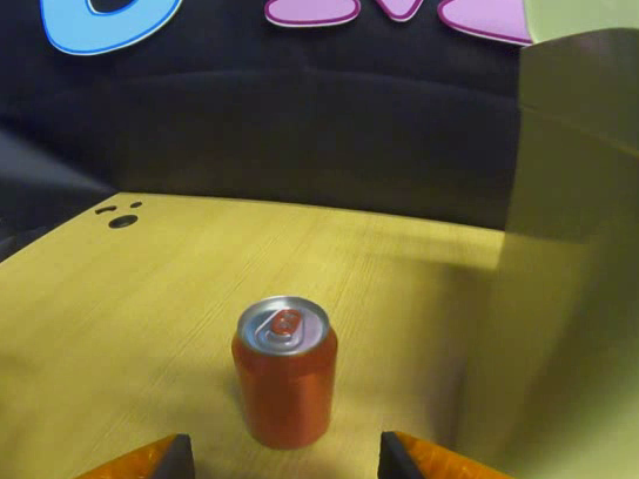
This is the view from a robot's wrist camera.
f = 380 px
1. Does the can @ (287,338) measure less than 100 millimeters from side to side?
yes
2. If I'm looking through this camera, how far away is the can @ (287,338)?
Maybe 204 millimeters.
